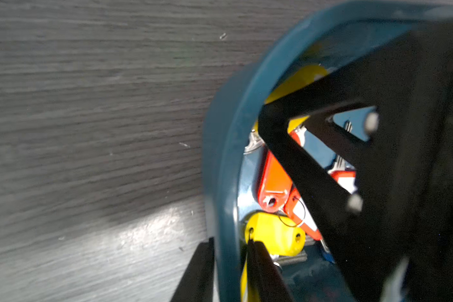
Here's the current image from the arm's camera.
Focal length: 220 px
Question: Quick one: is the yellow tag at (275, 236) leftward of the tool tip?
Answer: No.

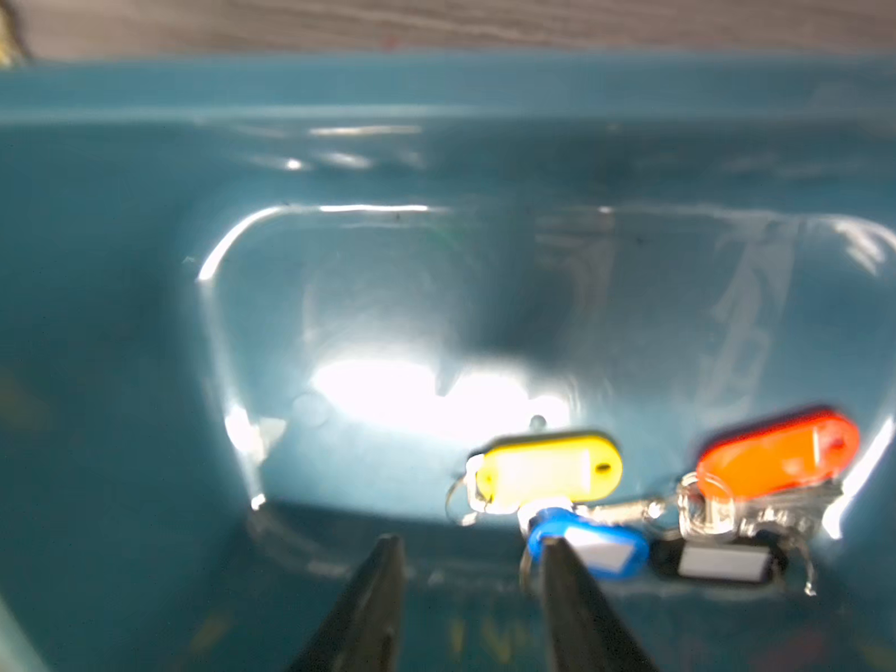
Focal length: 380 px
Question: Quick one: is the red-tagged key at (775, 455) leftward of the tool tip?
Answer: No.

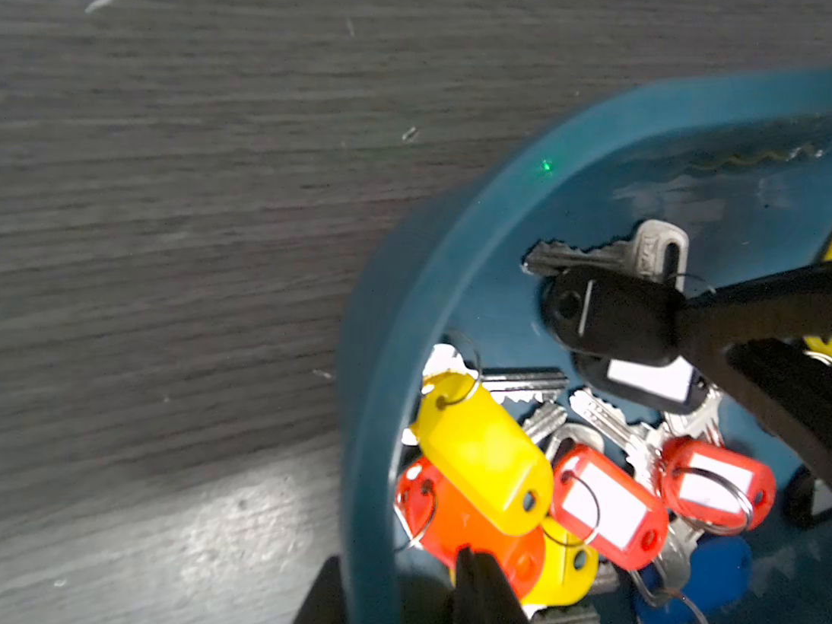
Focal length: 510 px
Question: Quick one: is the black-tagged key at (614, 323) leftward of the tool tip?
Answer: No.

